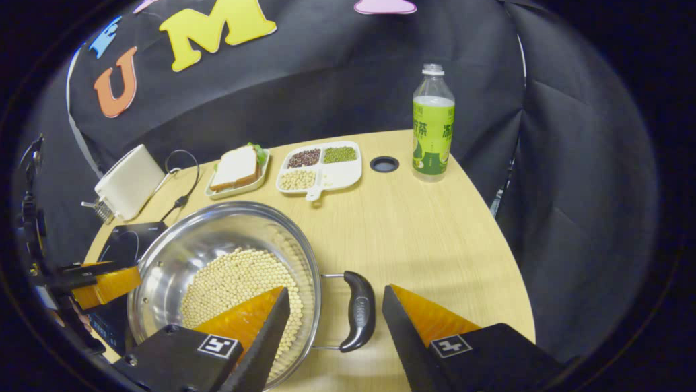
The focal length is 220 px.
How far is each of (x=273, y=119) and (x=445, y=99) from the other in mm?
494

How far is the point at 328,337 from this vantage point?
0.594 ft

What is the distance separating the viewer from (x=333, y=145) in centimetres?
46.5

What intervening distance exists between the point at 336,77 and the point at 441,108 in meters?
0.377

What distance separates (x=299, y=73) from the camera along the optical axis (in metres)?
0.492

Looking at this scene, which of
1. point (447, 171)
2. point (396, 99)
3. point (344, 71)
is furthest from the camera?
point (396, 99)

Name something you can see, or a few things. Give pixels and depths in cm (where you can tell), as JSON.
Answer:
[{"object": "cooktop", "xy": [120, 242]}, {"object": "green-labelled bottle", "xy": [433, 124], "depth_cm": 27.7}, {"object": "pot", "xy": [225, 282], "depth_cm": 22.9}]

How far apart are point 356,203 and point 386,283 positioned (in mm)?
153

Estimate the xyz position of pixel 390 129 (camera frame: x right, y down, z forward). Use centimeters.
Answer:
(13.2, -23.3, 63.4)

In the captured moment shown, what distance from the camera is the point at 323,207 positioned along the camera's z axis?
34.0 cm

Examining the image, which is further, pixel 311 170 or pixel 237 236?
pixel 311 170

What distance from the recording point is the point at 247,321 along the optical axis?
85 millimetres

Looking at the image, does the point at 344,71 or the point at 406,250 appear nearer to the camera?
the point at 406,250

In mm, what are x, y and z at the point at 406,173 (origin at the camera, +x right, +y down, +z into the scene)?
(104, -46, 376)

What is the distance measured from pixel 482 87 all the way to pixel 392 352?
74.2 centimetres

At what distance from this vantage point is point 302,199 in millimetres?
363

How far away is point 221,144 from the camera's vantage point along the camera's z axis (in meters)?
0.608

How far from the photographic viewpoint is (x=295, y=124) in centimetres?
60.1
